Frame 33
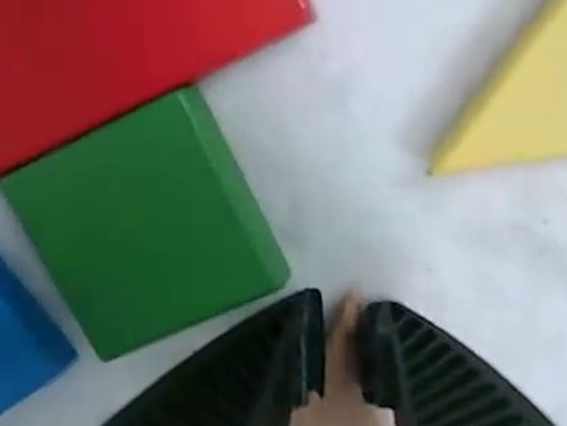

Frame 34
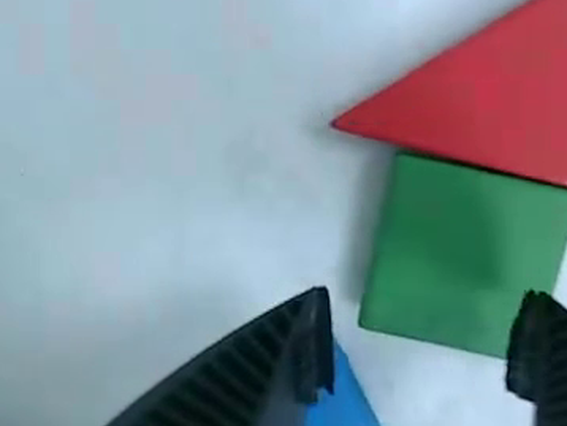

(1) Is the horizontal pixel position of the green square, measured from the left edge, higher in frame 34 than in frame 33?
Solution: yes
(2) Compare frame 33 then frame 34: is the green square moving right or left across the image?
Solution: right
